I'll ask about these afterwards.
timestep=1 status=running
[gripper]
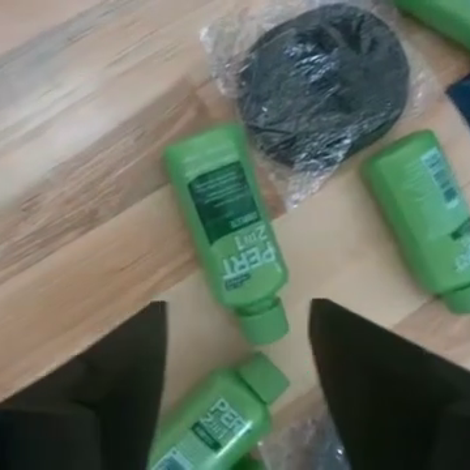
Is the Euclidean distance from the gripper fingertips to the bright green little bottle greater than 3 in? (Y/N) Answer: Y.
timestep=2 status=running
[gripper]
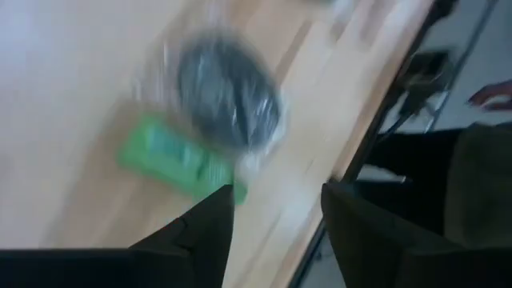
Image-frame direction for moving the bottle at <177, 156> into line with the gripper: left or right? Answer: Right.
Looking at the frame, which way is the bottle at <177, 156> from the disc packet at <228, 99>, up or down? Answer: Down.
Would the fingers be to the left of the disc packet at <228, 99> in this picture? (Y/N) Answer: N.
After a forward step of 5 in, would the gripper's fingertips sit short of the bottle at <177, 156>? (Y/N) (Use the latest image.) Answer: N.
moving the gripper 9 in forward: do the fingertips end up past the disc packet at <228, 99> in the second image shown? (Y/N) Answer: Y.
